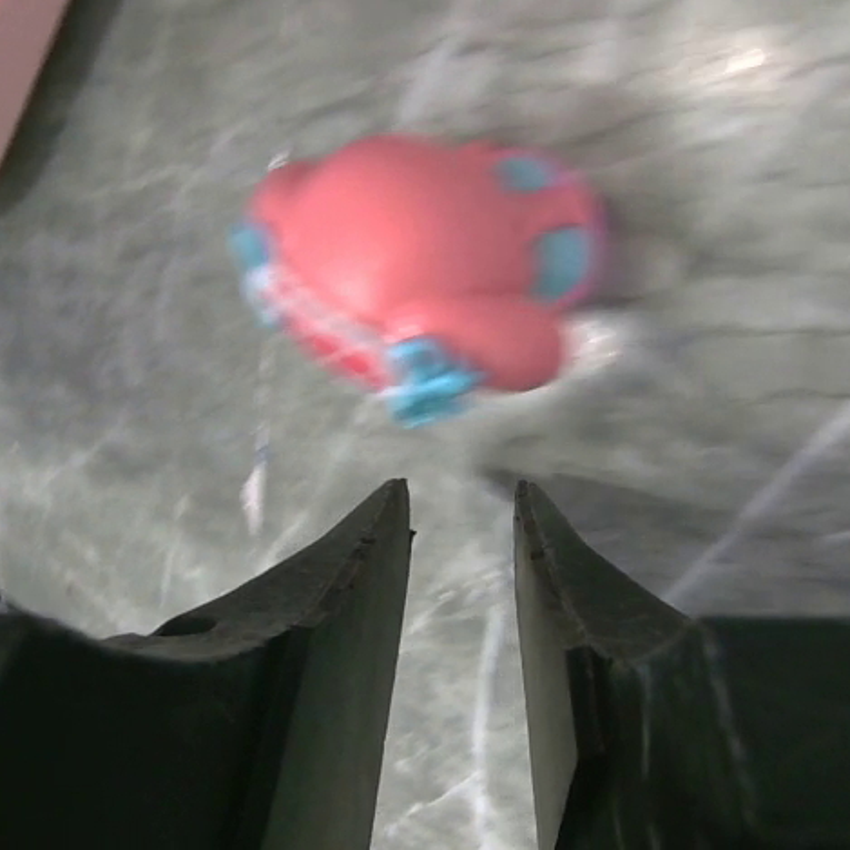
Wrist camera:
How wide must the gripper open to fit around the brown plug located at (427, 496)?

Can't see any brown plug

Am I right that the toy located at (417, 270) is wider than 29 millimeters? Yes or no?

Yes

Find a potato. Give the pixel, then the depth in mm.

Not in this picture

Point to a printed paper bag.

Printed paper bag not found

